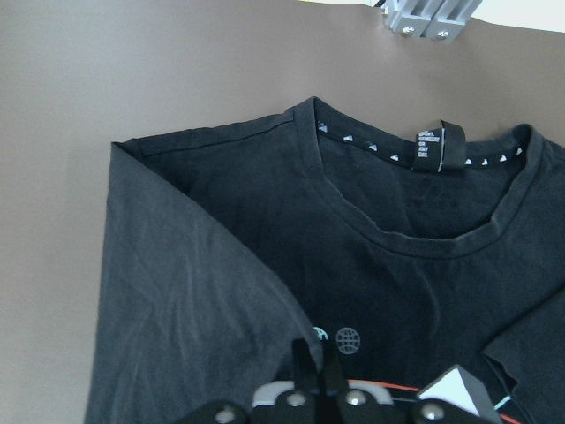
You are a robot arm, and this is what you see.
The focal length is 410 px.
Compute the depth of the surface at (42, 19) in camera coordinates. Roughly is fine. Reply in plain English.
The distance between the lens and the surface at (42, 19) is 32 centimeters.
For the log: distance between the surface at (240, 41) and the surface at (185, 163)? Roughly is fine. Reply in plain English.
The distance of the surface at (240, 41) from the surface at (185, 163) is about 12 centimeters.
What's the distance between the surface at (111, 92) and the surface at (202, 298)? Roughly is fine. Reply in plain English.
Taking depth into account, the surface at (111, 92) and the surface at (202, 298) are 18 centimeters apart.
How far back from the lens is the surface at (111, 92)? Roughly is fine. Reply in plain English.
Seen from the camera, the surface at (111, 92) lies at a depth of 31 centimeters.
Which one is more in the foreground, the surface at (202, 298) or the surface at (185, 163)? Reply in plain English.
Of the surface at (202, 298) and the surface at (185, 163), the camera is closer to the surface at (202, 298).
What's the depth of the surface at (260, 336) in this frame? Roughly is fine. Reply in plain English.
The distance between the lens and the surface at (260, 336) is 19 centimeters.
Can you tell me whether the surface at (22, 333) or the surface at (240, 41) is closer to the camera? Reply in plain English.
Of the two, the surface at (22, 333) and the surface at (240, 41), the one nearest the camera is the surface at (22, 333).
